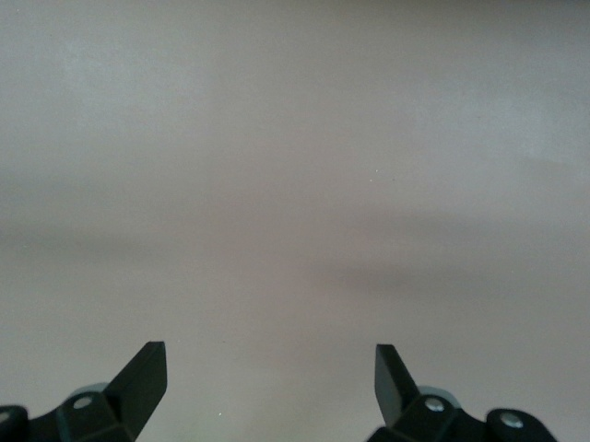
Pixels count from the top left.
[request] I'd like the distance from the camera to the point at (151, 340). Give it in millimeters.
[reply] 567 millimeters
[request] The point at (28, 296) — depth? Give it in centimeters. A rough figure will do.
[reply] 54 centimeters
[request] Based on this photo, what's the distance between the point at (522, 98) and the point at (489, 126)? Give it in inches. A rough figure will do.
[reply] 2 inches
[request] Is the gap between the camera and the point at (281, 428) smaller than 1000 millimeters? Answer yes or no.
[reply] yes
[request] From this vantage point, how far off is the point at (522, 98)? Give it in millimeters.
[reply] 504 millimeters
